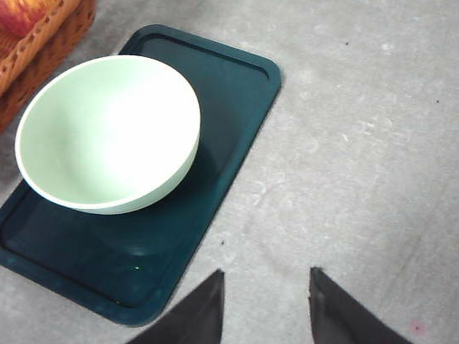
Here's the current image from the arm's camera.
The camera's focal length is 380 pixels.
The real-world width of the bowl located at (108, 134) is close to 13.1 centimetres.
